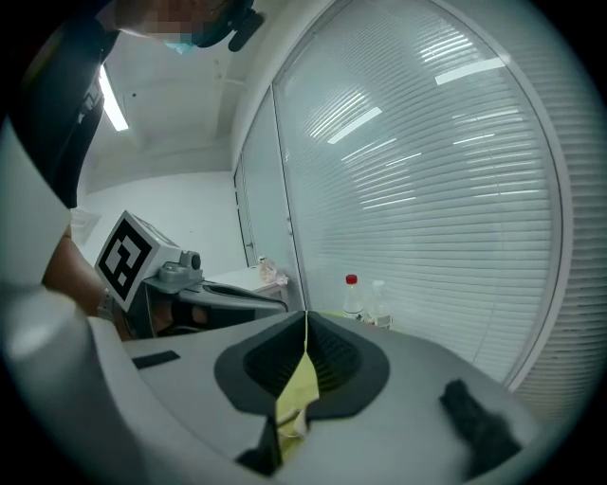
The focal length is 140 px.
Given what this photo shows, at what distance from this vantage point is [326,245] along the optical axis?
0.713 metres

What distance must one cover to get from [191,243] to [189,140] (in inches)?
82.54

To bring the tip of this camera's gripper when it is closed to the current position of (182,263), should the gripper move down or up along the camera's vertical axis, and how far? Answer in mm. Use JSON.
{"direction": "up", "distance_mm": 28}

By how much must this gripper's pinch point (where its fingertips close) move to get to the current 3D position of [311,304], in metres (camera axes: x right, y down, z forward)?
(0.053, 0.389, 0.835)

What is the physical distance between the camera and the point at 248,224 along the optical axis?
1858 millimetres

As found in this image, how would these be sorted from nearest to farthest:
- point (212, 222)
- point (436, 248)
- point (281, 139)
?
point (436, 248)
point (281, 139)
point (212, 222)

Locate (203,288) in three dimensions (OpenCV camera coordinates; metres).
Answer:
(-0.107, 0.050, 0.129)

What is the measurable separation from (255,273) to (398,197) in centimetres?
131.0

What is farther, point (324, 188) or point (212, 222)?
point (212, 222)

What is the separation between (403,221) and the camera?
15.48 inches

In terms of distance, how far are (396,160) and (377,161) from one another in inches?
2.65

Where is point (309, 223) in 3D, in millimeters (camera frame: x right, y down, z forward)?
(27, -100, 794)

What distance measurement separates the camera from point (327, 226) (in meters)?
0.685

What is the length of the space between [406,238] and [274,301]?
1.444ft

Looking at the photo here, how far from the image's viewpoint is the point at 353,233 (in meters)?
0.567

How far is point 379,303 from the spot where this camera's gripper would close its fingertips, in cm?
28.6

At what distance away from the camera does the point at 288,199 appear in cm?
91.8

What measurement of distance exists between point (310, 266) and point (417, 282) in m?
0.584

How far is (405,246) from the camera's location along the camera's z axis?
1.318 feet

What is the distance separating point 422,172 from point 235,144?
8.688 feet

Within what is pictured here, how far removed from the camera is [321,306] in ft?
2.767

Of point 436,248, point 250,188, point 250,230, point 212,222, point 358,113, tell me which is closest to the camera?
point 436,248

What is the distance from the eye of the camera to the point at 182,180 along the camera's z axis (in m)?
2.035

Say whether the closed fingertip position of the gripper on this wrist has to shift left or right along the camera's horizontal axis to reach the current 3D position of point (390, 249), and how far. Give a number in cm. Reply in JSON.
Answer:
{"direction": "right", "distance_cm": 29.9}

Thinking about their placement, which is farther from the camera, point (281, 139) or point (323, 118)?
point (281, 139)

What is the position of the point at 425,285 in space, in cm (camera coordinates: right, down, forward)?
(37.4, 13.9, 35.7)
